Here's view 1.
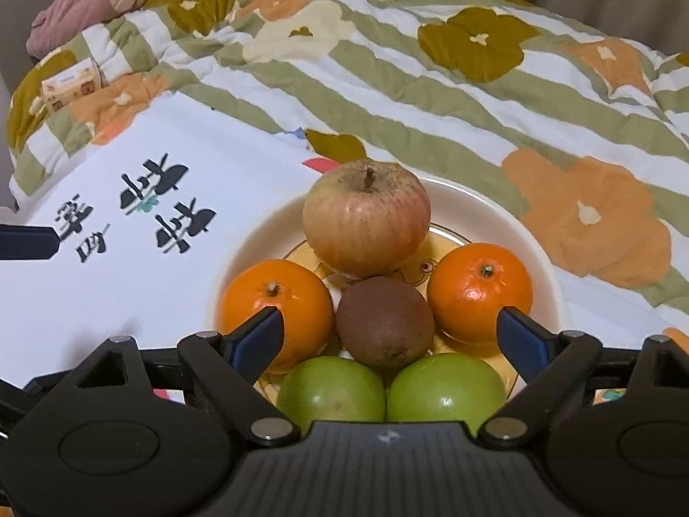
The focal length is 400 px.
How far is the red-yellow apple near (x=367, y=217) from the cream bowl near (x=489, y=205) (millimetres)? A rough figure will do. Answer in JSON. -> {"value_mm": 89}
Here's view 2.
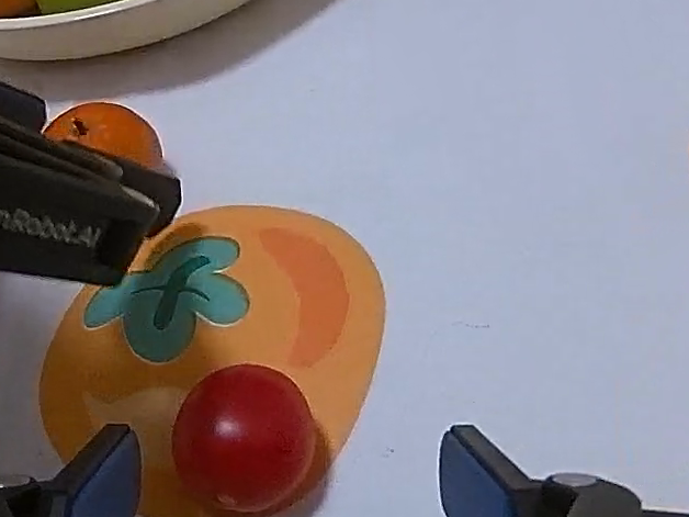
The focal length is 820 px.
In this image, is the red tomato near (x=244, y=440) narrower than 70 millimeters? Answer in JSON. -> {"value": true}
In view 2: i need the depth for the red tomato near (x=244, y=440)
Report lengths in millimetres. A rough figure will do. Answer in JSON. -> {"value_mm": 170}
